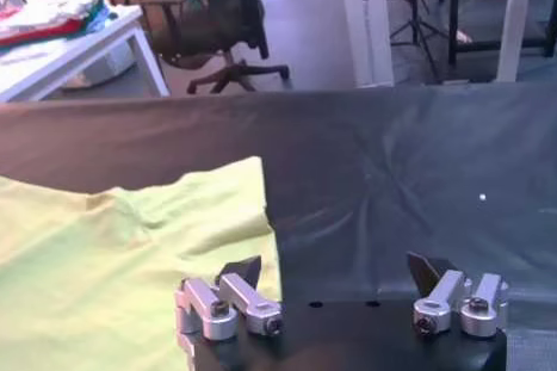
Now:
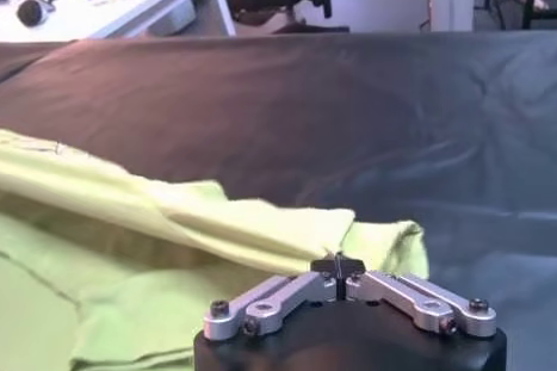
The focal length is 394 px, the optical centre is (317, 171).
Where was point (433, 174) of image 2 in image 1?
[308, 246]
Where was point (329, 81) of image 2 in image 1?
[224, 146]
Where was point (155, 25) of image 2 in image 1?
[91, 71]
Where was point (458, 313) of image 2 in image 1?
on the gripper
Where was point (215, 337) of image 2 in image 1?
on the gripper
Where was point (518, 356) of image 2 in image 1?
out of view
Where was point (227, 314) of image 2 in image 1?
on the gripper
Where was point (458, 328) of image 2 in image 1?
on the gripper
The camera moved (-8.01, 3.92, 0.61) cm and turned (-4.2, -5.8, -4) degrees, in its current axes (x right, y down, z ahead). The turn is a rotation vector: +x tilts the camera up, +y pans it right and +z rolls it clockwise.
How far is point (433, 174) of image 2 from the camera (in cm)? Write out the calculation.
Same point in image 1: (308, 246)
Lens distortion: small
With the camera's turn undone = (308, 246) rotated by (4.2, 5.8, 4) degrees = (344, 217)
Disparity in x = 344 - 433 = -89 px
Pixels from centre = 344 - 317 = 27 px
Depth = (focal length * move right - pixels from centre * move ahead) / disparity = (394 * (-8.01) - 27 * 0.61) / (-89) = (-3155.94 - 16.47) / (-89) = -3172.41 / (-89) = 35.6 cm
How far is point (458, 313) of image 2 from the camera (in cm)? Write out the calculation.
Same point in image 1: it moves with the camera, so can't triangulate
Depth ≈ 15.6 cm
